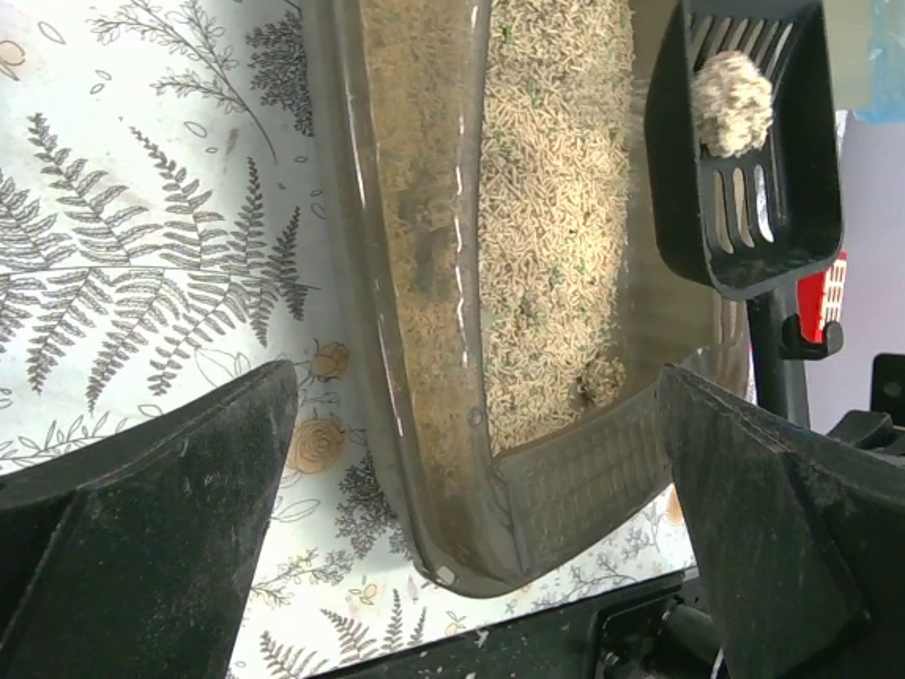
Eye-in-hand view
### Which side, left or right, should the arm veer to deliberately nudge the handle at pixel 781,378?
right

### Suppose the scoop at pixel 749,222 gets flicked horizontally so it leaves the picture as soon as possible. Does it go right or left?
right

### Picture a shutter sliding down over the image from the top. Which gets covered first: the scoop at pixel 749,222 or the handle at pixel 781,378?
the scoop

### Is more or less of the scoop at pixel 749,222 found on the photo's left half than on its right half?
less

